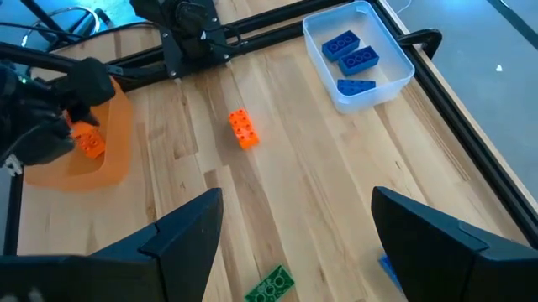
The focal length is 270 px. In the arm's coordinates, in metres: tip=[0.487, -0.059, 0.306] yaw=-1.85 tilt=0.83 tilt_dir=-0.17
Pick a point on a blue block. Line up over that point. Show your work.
Blue block: at (356, 62)
Where the gripper would land: (307, 262)
Offset right in the picture ≈ 0.101 m
Offset up in the picture ≈ 0.325 m
Picture right, in the arm's axes = (cos(yaw), sin(yaw)) = (cos(-1.85), sin(-1.85)) = (-0.276, -0.961)
Picture up, in the arm's axes = (-sin(yaw), cos(yaw)) = (0.961, -0.276)
Move = offset right · picture right + offset up · picture up = 0.101 · (-0.276, -0.961) + 0.325 · (0.961, -0.276) = (0.284, -0.187) m
Target = tip + move = (0.487, -0.059) + (0.284, -0.187) = (0.771, -0.246) m
Distance to move = √(0.284² + (-0.187)²) = 0.340 m
Lined up before the move (within 0.02 m)? 0.340 ≥ 0.02, so no
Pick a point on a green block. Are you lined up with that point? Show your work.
Green block: at (271, 288)
Where the gripper would land: (307, 262)
Offset right in the picture ≈ -0.048 m
Offset up in the picture ≈ -0.035 m
Picture right, in the arm's axes = (cos(yaw), sin(yaw)) = (cos(-1.85), sin(-1.85)) = (-0.276, -0.961)
Picture up, in the arm's axes = (-sin(yaw), cos(yaw)) = (0.961, -0.276)
Move = offset right · picture right + offset up · picture up = -0.048 · (-0.276, -0.961) + (-0.035) · (0.961, -0.276) = (-0.020, 0.056) m
Target = tip + move = (0.487, -0.059) + (-0.020, 0.056) = (0.467, -0.003) m
Distance to move = √((-0.020)² + 0.056²) = 0.059 m
Lined up (within 0.02 m)? 0.059 ≥ 0.02, so no
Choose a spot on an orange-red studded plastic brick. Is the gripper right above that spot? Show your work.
Orange-red studded plastic brick: at (238, 117)
Where the gripper would land: (307, 262)
Offset right in the picture ≈ -0.105 m
Offset up in the picture ≈ 0.226 m
Picture right, in the arm's axes = (cos(yaw), sin(yaw)) = (cos(-1.85), sin(-1.85)) = (-0.276, -0.961)
Picture up, in the arm's axes = (-sin(yaw), cos(yaw)) = (0.961, -0.276)
Move = offset right · picture right + offset up · picture up = -0.105 · (-0.276, -0.961) + 0.226 · (0.961, -0.276) = (0.246, 0.039) m
Target = tip + move = (0.487, -0.059) + (0.246, 0.039) = (0.733, -0.020) m
Distance to move = √(0.246² + 0.039²) = 0.249 m
Lined up (within 0.02 m)? 0.249 ≥ 0.02, so no
